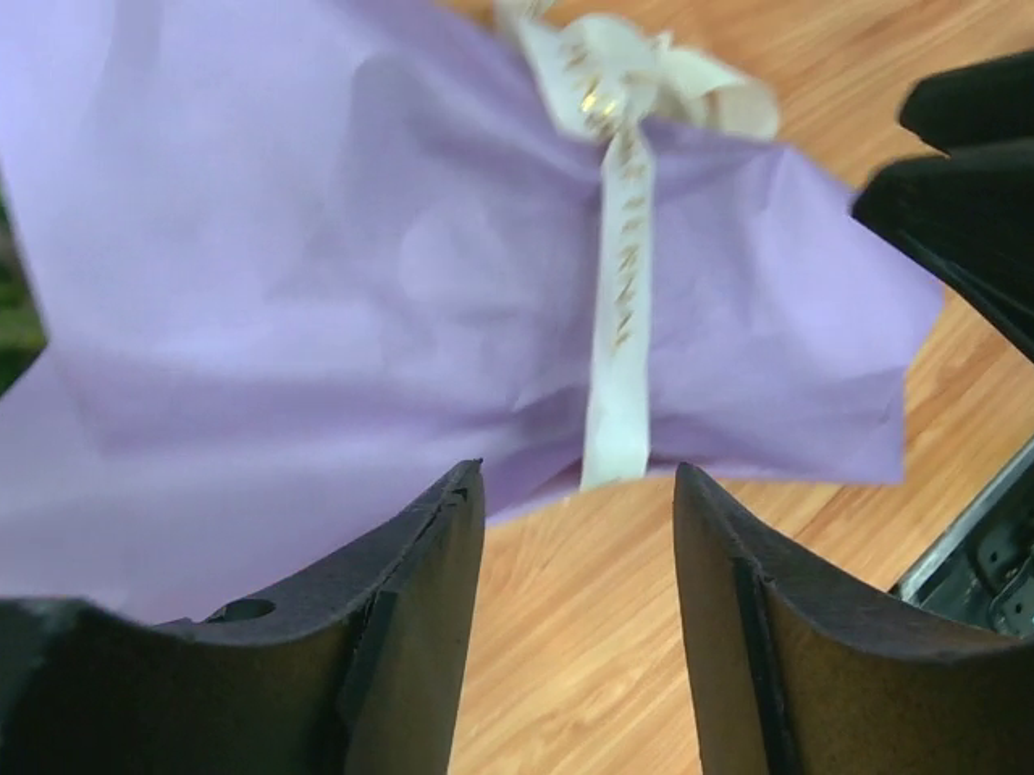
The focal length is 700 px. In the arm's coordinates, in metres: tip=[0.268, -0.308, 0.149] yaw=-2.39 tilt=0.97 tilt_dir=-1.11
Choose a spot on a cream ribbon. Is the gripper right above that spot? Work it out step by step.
Cream ribbon: at (614, 76)
Going straight down, the gripper lands at: (459, 446)
Error right in the image ≈ 0.037 m
Error up in the image ≈ 0.122 m
Image right, in the arm's axes = (cos(yaw), sin(yaw)) = (cos(-2.39), sin(-2.39)) = (-0.731, -0.683)
Image up, in the arm's axes = (-sin(yaw), cos(yaw)) = (0.683, -0.731)
Move = error right · image right + error up · image up = 0.037 · (-0.731, -0.683) + 0.122 · (0.683, -0.731) = (0.056, -0.114) m
New position = tip + move = (0.268, -0.308) + (0.056, -0.114) = (0.324, -0.422) m
Distance to move = √(0.056² + (-0.114)²) = 0.127 m
Lined up (within 0.02 m)? 0.127 ≥ 0.02, so no
